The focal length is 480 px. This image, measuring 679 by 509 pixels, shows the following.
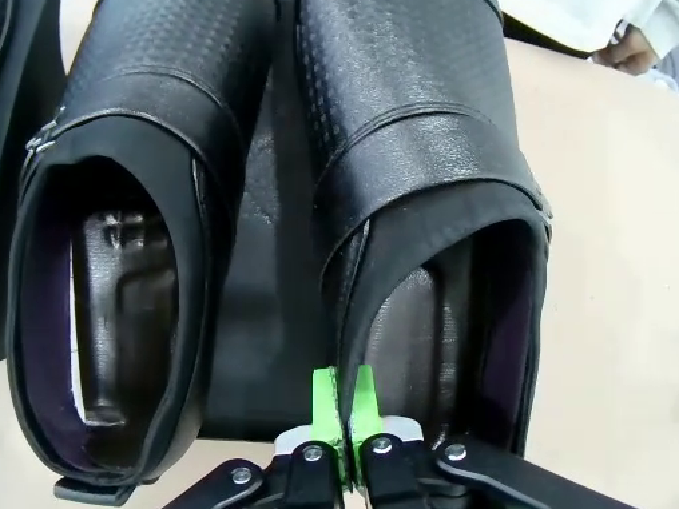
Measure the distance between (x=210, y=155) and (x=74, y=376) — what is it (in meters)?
0.103

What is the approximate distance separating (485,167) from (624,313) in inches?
11.77

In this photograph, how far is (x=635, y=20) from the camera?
0.380 metres

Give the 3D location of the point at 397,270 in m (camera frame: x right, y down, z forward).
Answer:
(0.013, 0.004, 0.108)

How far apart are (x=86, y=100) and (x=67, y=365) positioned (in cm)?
9.9

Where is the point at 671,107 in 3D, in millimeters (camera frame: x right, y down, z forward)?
(324, -139, 376)

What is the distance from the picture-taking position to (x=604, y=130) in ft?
1.160

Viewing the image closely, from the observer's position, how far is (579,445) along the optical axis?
31.1 centimetres

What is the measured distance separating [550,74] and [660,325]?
0.228m

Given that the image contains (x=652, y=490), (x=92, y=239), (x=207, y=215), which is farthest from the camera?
(x=652, y=490)

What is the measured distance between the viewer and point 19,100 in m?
0.206

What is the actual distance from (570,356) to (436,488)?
26.9 centimetres

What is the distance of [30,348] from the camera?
145 millimetres

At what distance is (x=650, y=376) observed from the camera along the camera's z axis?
32.9 centimetres

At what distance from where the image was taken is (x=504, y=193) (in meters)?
0.108

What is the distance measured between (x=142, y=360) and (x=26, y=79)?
16.4 cm

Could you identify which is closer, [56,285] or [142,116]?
[142,116]

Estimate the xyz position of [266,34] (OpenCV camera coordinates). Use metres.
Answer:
(-0.029, -0.088, 0.179)

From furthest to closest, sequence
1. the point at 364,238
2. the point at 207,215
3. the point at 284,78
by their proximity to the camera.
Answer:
the point at 284,78
the point at 207,215
the point at 364,238

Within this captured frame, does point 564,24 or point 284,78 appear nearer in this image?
point 284,78

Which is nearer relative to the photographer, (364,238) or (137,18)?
(364,238)

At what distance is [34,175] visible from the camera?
0.433 feet

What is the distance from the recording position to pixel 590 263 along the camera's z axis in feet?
1.090
